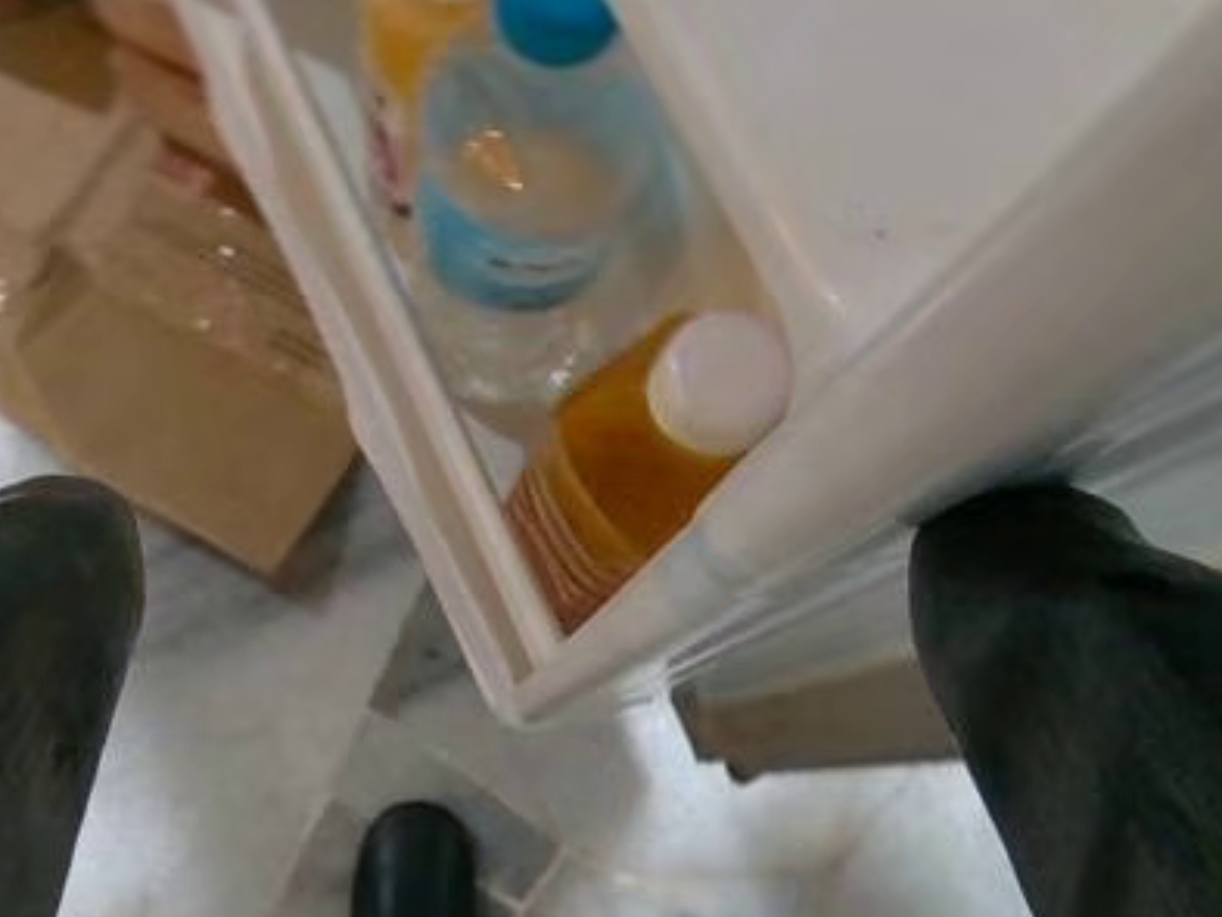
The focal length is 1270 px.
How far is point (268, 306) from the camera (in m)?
0.765
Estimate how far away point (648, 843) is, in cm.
69.5
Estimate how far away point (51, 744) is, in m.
0.078
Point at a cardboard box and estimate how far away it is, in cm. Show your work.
Position in the image: (160, 352)
Endpoints: (58, 260), (351, 459)
Size in the image = √((351 − 58)² + (459 − 260)²) = 354 px
True size ≈ 22.1 cm
Depth = focal length × true size ÷ size in the image = 1270 × 22.1 ÷ 354 = 79.3 cm
